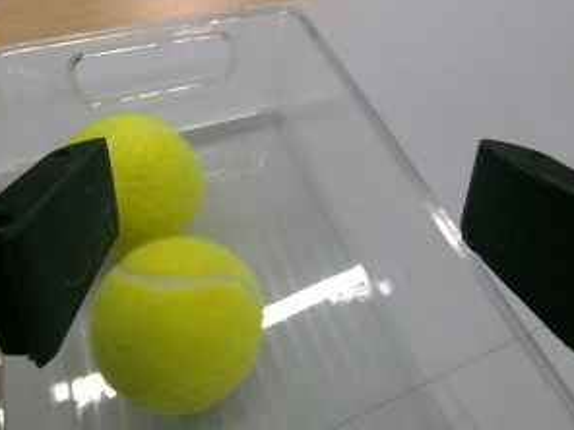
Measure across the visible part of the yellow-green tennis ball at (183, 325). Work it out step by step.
Physical size ≈ 6.1 cm
Edge pixels: (92, 325), (260, 325)
Size in pixels = 260 − 92 = 168 px
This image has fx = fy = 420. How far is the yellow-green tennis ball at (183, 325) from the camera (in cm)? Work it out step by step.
Depth = focal length × physical size ÷ size in pixels = 420 × 6.1 ÷ 168 = 15.2 cm
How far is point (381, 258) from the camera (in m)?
0.220
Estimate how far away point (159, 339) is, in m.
0.142
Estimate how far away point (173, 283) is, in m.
0.147
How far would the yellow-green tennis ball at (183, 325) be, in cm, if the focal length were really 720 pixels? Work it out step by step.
Depth = focal length × physical size ÷ size in pixels = 720 × 6.1 ÷ 168 = 26.1 cm
